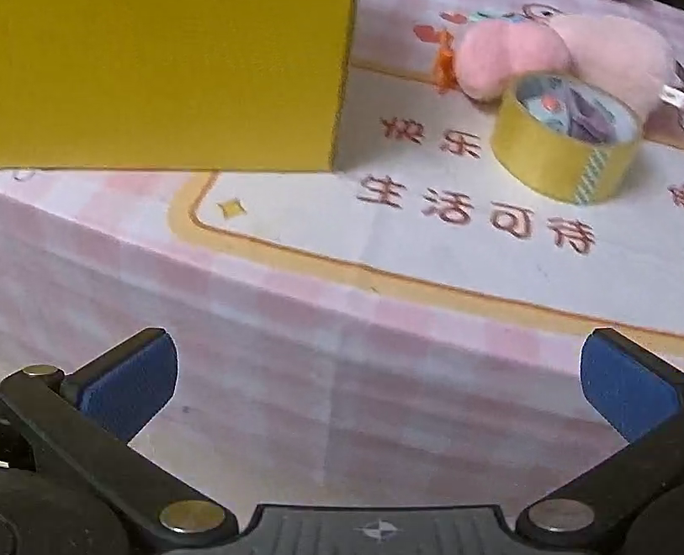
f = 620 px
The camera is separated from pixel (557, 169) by 13.4 inches.
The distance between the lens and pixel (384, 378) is 12.0 inches.
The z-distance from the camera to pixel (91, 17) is 10.1 inches.
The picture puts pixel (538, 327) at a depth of 11.4 inches.
